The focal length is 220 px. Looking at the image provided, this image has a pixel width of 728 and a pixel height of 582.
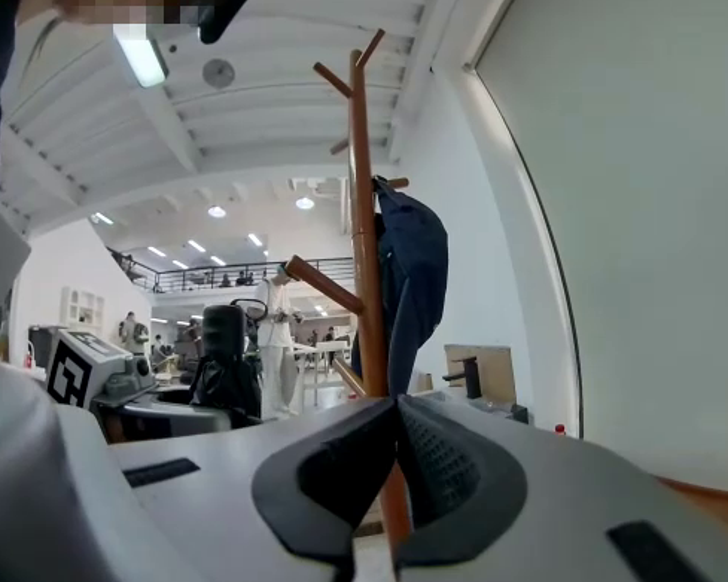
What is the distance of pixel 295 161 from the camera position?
2.129 meters

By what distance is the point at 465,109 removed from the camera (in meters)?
0.887

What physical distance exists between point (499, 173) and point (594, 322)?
27.93 inches

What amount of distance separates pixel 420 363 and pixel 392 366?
1.804 m

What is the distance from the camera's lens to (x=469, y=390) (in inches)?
33.13

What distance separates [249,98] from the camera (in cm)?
157.3

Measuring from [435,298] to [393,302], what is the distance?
0.154 feet

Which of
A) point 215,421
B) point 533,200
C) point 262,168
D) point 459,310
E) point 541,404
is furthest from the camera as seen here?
point 262,168

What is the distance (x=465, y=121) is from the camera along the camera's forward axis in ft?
2.918

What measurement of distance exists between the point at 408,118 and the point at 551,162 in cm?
145.3

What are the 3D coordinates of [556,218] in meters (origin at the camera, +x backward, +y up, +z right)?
(-0.686, 0.294, 0.764)

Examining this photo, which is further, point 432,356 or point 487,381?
point 432,356

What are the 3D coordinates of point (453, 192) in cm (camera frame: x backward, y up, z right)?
(-110.8, 54.3, 48.2)

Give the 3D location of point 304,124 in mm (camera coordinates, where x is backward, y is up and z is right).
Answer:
(-1945, 1664, -642)

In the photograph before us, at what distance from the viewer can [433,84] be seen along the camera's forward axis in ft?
3.864

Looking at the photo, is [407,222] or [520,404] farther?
[520,404]

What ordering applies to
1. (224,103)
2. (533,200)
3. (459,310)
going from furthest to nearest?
1. (224,103)
2. (459,310)
3. (533,200)

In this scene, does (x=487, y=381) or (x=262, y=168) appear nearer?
(x=487, y=381)

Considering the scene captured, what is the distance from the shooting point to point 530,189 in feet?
2.568

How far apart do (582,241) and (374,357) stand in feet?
2.887

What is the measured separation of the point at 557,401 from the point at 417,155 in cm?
184.8

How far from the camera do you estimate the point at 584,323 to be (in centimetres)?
59.2

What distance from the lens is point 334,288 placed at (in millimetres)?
243
